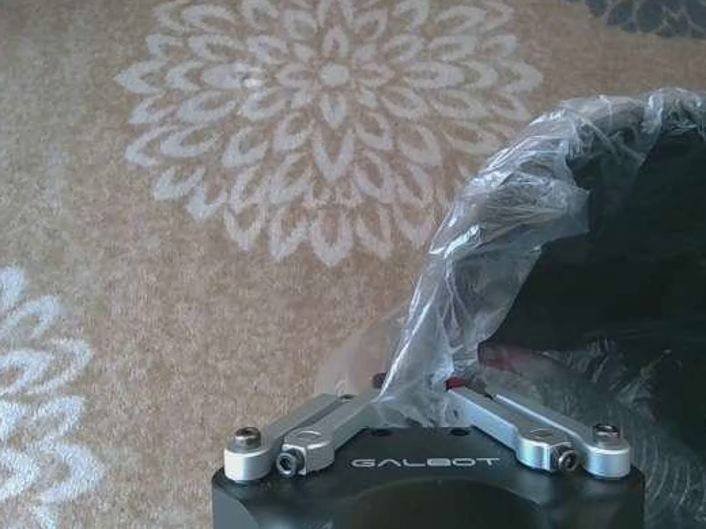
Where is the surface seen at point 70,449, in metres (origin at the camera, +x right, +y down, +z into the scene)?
(-0.232, 0.152, 0.453)

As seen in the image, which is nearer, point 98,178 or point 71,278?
point 71,278

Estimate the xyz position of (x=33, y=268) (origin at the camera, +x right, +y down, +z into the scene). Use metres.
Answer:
(-0.295, 0.004, 0.510)

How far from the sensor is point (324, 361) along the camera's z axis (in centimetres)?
47.9

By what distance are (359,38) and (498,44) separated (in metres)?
0.160

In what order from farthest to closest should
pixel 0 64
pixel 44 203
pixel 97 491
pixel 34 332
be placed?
1. pixel 0 64
2. pixel 44 203
3. pixel 34 332
4. pixel 97 491

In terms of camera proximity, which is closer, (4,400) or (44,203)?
(4,400)

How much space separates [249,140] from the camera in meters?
0.560

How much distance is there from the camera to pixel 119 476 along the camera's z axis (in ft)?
1.460

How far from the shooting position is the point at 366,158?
553 millimetres

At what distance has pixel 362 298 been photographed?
0.499 m

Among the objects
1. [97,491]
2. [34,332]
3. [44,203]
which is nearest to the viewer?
[97,491]

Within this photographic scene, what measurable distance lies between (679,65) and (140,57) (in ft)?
2.009

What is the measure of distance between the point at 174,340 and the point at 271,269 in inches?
4.16

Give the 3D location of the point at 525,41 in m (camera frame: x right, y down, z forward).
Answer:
(0.201, -0.260, 0.610)

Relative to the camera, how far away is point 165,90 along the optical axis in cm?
58.2

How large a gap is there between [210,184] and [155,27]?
21.8cm

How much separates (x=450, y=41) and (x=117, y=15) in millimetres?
382

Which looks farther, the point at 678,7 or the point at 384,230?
the point at 678,7

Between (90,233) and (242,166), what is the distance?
0.157 meters

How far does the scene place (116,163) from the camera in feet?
1.806

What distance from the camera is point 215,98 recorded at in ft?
1.900

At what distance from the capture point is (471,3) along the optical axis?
2.067 ft
